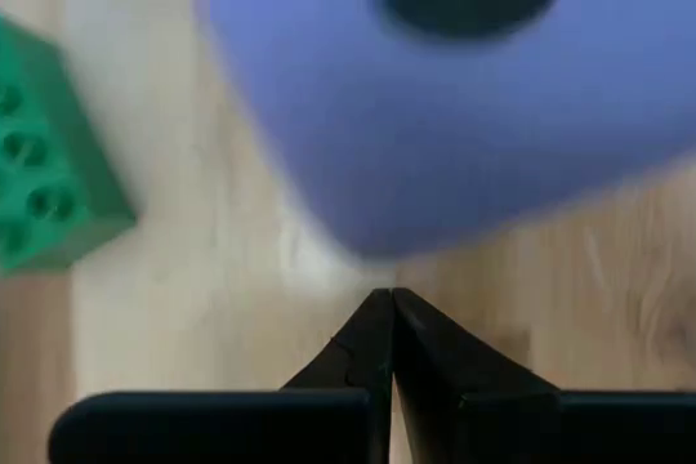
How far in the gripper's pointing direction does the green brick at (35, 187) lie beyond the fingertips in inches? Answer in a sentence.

Looking down the gripper's axis, the fingertips are behind the green brick at (35, 187) by 0.3 in.

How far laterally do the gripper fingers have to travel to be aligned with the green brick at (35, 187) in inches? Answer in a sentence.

I need to move sideways to line up with the green brick at (35, 187), and the move is 3.7 in left.

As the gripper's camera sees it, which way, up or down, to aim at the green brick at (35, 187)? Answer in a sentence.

In the wrist camera frame, the gripper points at the green brick at (35, 187) by going up.

